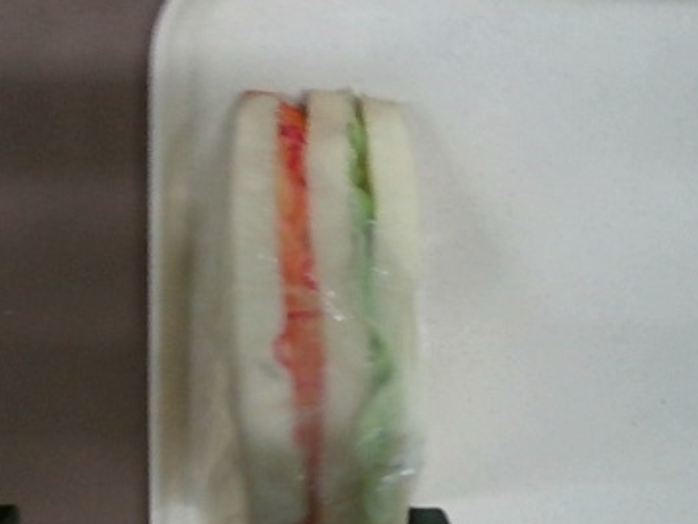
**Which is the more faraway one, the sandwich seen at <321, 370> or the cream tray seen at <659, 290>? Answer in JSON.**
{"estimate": "cream tray"}

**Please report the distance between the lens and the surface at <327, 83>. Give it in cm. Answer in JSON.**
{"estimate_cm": 22.8}

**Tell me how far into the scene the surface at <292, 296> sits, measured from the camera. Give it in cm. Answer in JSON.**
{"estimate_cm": 15.6}

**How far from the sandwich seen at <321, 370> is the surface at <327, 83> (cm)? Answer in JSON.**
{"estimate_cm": 10.6}

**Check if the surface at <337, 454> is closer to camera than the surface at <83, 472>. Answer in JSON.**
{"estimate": true}

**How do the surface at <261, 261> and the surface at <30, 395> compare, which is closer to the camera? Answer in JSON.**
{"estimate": "surface at <261, 261>"}

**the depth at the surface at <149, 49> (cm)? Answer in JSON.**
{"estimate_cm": 22.3}

